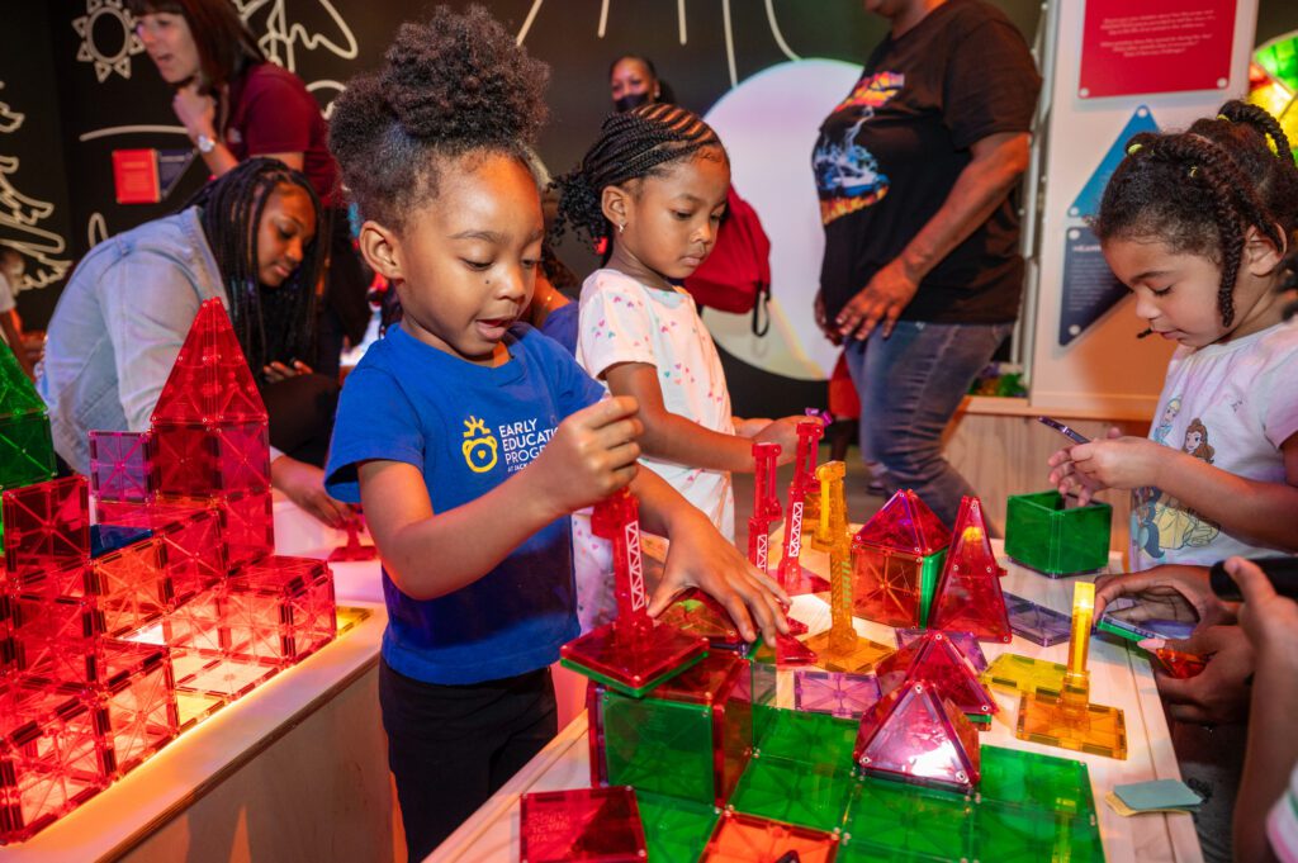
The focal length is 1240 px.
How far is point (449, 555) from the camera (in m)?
0.929
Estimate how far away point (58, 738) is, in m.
0.971
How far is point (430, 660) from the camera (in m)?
1.095
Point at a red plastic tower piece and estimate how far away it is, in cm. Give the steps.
Pixel: (633, 627)
Edge pixels: (614, 494), (640, 695)
Apparent size = √((640 − 614)² + (695 − 494)²) = 203 px
Actual size ≈ 14.9 cm
Depth = focal length × actual size ÷ apparent size = 1240 × 14.9 ÷ 203 = 91.0 cm
